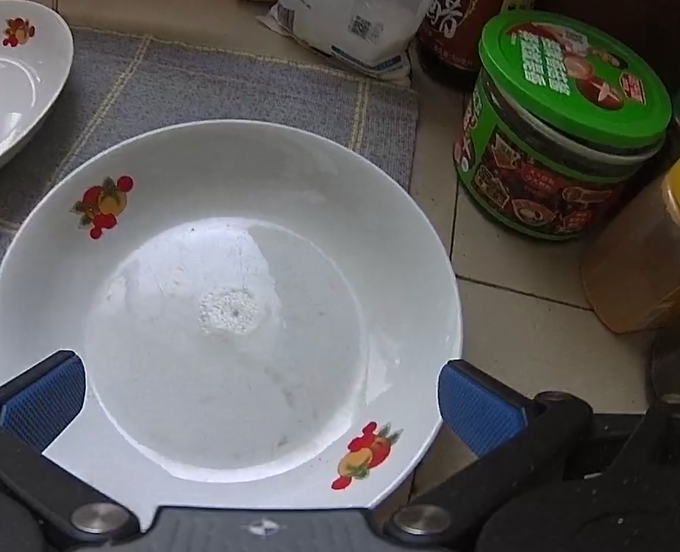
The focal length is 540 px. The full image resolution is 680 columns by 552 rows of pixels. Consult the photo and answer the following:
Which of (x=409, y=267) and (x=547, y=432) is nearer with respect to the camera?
(x=547, y=432)

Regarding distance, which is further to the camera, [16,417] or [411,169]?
[411,169]

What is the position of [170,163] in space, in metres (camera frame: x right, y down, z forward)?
(-0.076, -0.051, 0.235)

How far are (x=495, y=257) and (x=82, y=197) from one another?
0.196 metres

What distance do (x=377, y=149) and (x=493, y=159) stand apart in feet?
0.219

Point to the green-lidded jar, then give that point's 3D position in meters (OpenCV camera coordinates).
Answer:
(569, 126), at (0.097, -0.059, 0.207)

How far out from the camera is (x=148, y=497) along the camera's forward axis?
172mm

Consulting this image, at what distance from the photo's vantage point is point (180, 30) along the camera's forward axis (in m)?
0.326

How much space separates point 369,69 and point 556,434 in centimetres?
26.5

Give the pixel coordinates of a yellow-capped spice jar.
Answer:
(679,237)

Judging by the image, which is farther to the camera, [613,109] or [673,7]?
[673,7]

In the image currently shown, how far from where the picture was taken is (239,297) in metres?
0.235

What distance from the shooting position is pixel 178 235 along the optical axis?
0.245 meters

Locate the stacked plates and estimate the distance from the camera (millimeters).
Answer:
[223,303], 233 millimeters

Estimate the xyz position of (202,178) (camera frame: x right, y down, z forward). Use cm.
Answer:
(-6.3, -4.5, 24.4)

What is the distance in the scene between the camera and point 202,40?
322 millimetres

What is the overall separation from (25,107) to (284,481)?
24.6 centimetres

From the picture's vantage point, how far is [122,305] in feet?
0.739

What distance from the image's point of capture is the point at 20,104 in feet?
0.880

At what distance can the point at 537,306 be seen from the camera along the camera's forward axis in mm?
256
